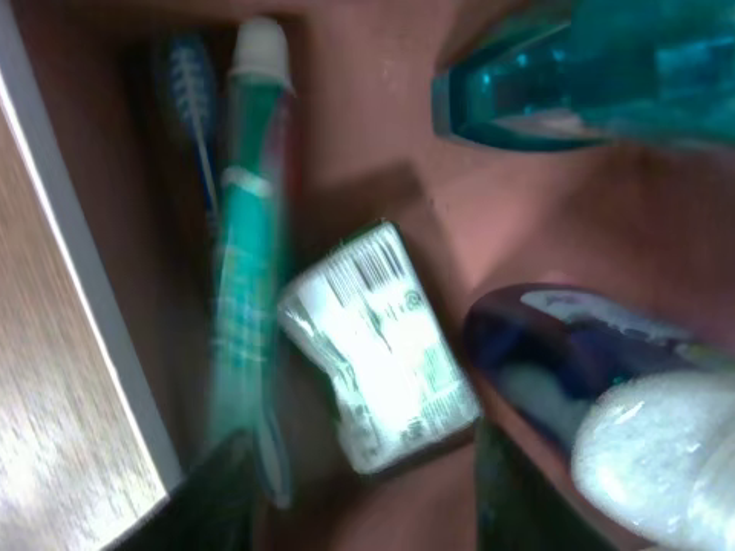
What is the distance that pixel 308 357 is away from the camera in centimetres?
18.7

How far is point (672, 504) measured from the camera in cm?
11.9

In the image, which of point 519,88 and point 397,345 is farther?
point 397,345

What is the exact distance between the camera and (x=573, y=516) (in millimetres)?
63

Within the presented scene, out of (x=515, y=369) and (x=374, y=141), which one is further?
(x=374, y=141)

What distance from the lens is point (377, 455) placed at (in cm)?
19.3

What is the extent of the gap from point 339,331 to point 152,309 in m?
0.068

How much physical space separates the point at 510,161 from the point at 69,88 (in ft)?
0.518

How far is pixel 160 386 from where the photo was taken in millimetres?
122

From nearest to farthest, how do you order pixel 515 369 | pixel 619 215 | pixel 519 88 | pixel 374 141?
pixel 519 88, pixel 515 369, pixel 374 141, pixel 619 215

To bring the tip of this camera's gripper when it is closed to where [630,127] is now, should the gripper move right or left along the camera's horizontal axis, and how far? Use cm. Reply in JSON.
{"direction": "right", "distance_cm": 5.6}

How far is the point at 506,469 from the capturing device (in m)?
0.076

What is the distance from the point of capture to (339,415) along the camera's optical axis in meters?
0.193

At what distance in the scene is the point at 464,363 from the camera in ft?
0.720

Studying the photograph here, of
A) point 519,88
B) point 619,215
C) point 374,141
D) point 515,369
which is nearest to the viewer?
point 519,88

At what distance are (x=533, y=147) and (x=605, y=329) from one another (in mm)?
68

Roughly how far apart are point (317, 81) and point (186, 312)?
98mm

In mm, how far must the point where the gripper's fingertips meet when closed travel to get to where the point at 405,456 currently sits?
107

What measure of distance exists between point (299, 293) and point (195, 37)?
0.323 ft

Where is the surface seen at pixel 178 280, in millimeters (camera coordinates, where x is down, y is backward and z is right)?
(2, -176, -68)

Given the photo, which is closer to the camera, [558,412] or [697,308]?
[558,412]

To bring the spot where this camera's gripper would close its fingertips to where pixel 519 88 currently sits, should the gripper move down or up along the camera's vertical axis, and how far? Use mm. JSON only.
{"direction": "up", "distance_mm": 83}

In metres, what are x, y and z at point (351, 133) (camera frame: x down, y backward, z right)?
(-0.055, -0.193, -0.006)

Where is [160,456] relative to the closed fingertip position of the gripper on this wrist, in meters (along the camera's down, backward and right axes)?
(0.009, -0.022, -0.045)

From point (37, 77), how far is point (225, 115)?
8.3 cm

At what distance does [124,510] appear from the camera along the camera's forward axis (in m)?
0.218

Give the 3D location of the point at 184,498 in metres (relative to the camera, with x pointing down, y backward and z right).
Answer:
(0.030, -0.066, -0.025)
